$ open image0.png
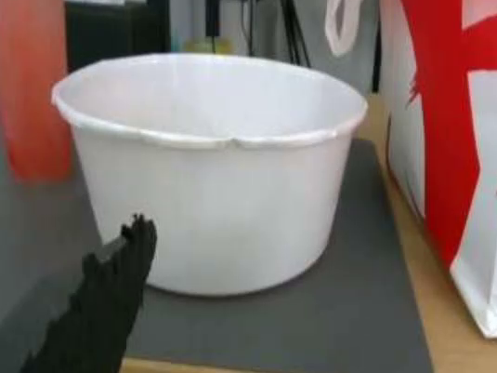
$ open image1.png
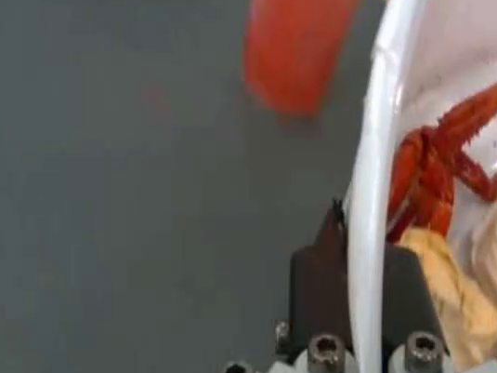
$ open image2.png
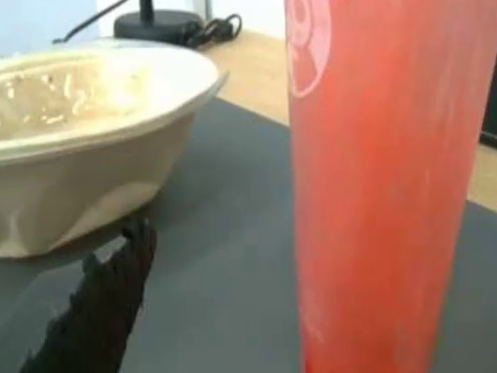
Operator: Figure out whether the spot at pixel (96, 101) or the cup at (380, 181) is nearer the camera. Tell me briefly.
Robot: The cup at (380, 181) is in front.
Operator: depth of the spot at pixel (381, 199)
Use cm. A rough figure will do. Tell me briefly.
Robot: That's 14 cm.
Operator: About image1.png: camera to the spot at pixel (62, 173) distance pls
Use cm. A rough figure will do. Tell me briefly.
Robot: It's roughly 23 cm from the lens.
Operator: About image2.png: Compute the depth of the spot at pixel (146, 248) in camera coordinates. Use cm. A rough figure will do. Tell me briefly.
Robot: That's 12 cm.
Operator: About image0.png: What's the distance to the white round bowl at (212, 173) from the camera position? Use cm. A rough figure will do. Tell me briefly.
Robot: 27 cm or so.
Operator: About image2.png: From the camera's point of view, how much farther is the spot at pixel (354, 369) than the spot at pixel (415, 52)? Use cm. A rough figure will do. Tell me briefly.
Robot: 5 cm more distance.
